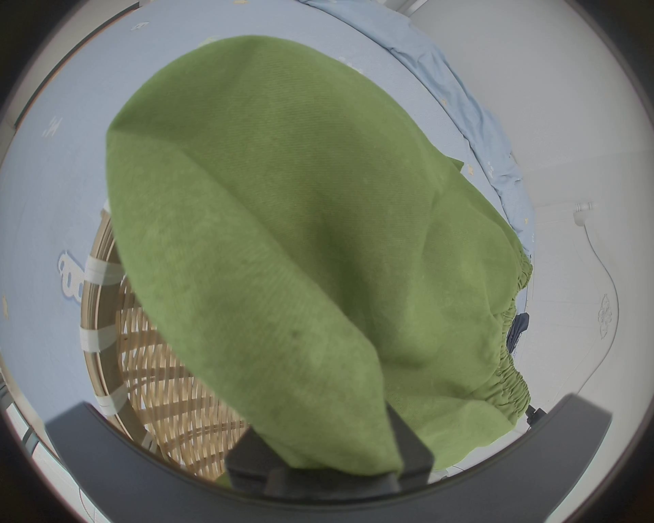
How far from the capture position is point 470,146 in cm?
33.9

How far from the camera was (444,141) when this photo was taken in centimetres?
26.5

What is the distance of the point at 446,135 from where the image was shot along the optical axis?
0.274 meters

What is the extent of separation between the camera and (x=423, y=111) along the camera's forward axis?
0.804 feet
